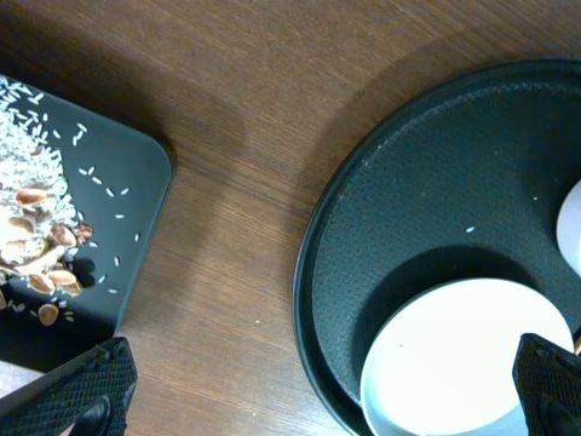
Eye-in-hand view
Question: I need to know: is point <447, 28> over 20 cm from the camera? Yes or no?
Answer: Yes.

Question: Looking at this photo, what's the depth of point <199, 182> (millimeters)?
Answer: About 300 mm.

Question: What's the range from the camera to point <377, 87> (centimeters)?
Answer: About 28.3 cm.

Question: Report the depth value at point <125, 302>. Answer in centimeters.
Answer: About 31.8 cm.

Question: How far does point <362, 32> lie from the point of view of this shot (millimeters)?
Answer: About 274 mm.

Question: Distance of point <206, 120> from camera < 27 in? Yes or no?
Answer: Yes.

